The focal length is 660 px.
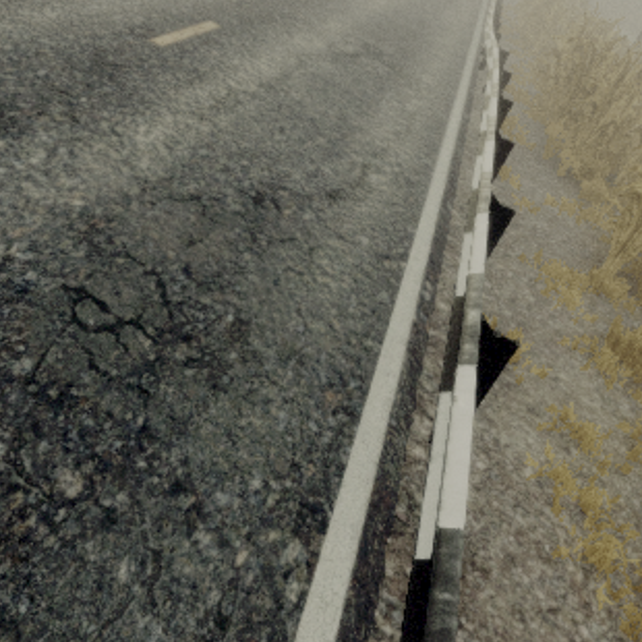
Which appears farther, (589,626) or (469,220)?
(469,220)

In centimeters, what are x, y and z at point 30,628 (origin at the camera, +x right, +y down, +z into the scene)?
(-102, 104, 255)

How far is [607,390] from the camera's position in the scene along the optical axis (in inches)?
224

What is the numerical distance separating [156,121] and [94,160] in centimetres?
108

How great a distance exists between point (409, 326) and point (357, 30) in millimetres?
8639

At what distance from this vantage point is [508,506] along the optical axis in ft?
13.9

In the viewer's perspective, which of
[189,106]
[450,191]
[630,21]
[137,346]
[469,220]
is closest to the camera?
[137,346]

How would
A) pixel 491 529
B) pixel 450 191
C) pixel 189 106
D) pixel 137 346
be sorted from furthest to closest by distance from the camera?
pixel 450 191 → pixel 189 106 → pixel 491 529 → pixel 137 346

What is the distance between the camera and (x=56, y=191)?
4395mm

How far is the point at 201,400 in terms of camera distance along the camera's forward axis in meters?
3.62

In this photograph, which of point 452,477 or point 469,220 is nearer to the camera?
point 452,477

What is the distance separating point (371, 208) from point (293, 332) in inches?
89.8

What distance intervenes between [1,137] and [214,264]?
1.83 m

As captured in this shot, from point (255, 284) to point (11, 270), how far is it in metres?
1.54

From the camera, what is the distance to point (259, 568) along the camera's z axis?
10.2 ft

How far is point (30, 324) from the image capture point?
3.49 m

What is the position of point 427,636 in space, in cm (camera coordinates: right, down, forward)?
(33, 94, 224)

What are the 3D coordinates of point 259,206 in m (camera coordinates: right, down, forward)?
(-0.50, -0.96, 5.36)

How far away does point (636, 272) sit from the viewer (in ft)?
26.0

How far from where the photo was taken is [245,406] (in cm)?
372

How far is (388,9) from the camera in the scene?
14674mm

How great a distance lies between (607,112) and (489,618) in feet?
29.2

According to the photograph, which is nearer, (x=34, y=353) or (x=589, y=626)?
(x=34, y=353)
